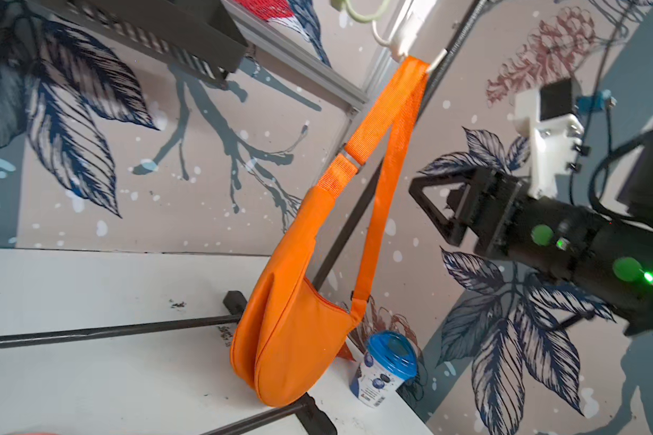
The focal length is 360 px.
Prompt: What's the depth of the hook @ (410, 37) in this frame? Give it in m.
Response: 0.383 m from the camera.

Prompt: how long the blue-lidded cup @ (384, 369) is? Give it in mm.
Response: Maybe 133 mm.

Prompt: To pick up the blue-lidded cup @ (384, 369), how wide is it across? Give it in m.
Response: I'd put it at 0.083 m.

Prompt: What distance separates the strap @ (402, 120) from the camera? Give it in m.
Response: Close to 0.420 m.

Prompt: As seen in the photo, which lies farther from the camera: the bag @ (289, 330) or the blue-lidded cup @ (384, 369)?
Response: Looks like the blue-lidded cup.

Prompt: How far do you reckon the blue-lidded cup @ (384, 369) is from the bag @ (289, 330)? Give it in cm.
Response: 25.4 cm or so.

